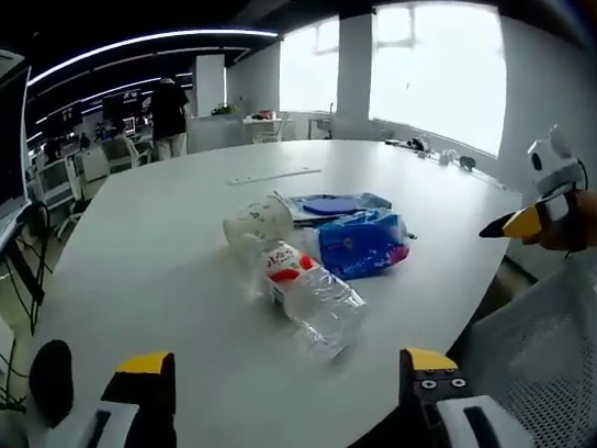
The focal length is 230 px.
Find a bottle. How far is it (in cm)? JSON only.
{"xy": [310, 293], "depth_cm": 20.4}
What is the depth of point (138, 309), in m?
0.236
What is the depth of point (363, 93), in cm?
237.7
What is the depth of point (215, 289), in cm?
27.2
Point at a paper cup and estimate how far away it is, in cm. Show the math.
Location: (266, 219)
Edges: (229, 241), (289, 209)
Size in the image = sqrt((289 - 229)**2 + (241 - 209)**2) = 68 px
True size ~ 9.4 cm
Depth = focal length * true size / size in the image = 230 * 9.4 / 68 = 31.8 cm
